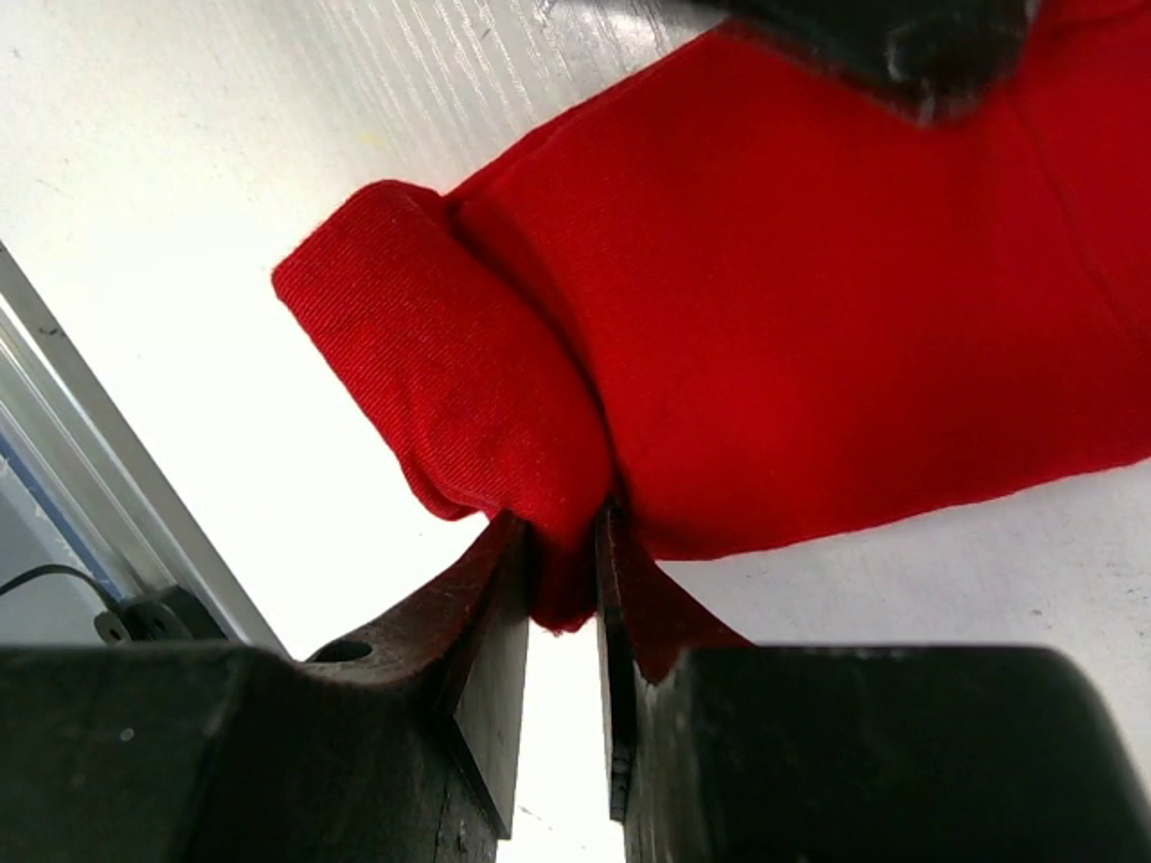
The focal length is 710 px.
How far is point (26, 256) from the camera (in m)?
0.21
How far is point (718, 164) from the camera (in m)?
0.11
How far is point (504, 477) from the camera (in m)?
0.13
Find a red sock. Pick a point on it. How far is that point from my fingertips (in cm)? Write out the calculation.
Where the fingertips would meet: at (564, 516), depth ≈ 14.9 cm
Red sock: at (768, 306), depth ≈ 11.3 cm
Ahead = object depth - fingertip depth = 11.3 - 14.9 = -3.6 cm
Right of the fingertips ≈ 3.4 cm
Down from the fingertips ≈ -3.8 cm
Distance = sqrt(ahead^2 + right^2 + down^2) = sqrt((-3.6)^2 + 3.4^2 + (-3.8)^2) = 6.2 cm
